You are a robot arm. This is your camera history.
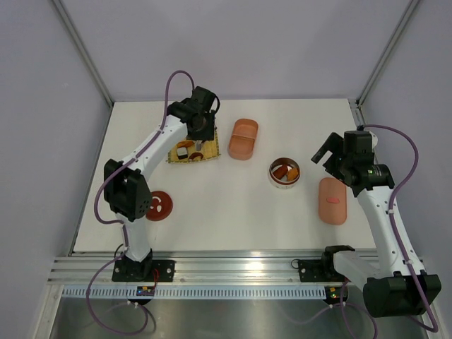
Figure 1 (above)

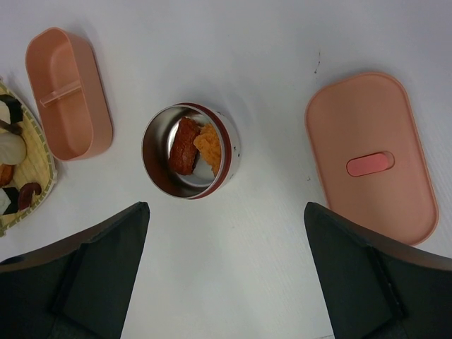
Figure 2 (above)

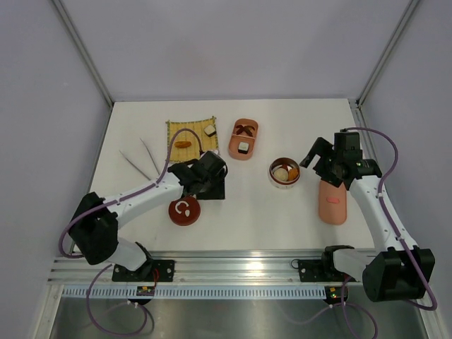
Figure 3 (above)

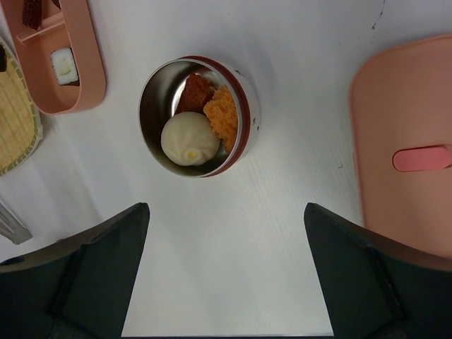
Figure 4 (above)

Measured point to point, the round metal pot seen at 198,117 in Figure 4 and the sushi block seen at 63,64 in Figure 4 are 8 inches apart.
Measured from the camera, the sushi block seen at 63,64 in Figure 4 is 13 inches away.
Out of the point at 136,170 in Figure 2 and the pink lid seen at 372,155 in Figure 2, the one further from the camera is the point at 136,170 in Figure 2.
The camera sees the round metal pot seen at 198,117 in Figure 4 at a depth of 10 inches.
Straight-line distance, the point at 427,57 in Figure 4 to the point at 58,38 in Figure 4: 16 inches.
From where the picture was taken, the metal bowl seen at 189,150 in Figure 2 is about 14 inches away.
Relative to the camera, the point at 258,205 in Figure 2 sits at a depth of 14 inches.
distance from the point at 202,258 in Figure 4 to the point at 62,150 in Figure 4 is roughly 11 inches
